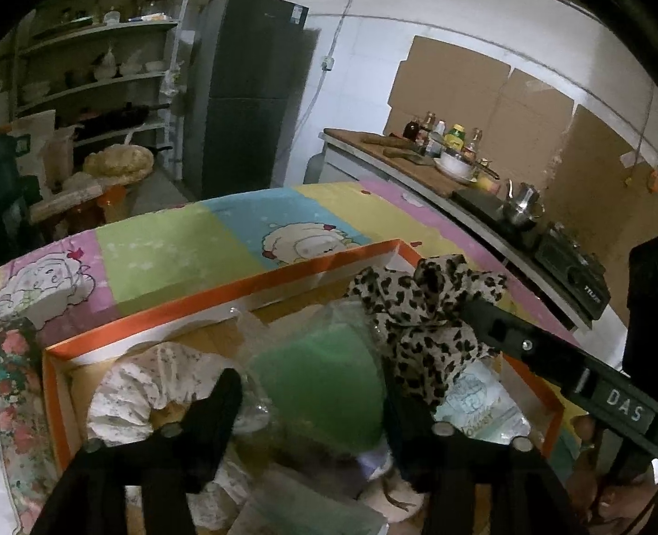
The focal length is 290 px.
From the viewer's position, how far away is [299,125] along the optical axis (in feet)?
6.374

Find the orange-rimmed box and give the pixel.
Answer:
(57, 394)

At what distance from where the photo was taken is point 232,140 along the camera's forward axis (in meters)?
1.672

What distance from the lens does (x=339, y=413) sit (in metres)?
0.090

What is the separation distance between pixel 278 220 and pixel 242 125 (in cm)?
169.0

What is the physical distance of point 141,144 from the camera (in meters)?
1.415

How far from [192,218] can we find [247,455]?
239mm

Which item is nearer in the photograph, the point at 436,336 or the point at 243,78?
the point at 436,336

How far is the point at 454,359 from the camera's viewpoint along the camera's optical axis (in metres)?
0.120

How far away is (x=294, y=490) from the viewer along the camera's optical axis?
75 millimetres

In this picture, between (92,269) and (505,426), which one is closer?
(505,426)

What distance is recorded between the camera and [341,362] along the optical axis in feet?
0.319

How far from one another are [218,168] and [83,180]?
3.605 ft

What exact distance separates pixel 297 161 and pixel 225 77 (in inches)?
35.14

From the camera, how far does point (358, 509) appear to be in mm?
64

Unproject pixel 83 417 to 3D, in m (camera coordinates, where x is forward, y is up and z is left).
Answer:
(0.096, -0.079, 0.136)

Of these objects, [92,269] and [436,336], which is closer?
[436,336]

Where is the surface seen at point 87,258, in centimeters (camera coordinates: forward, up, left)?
(19.0, 1.5, 21.7)

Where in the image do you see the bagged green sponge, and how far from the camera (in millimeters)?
[322,375], 95 millimeters
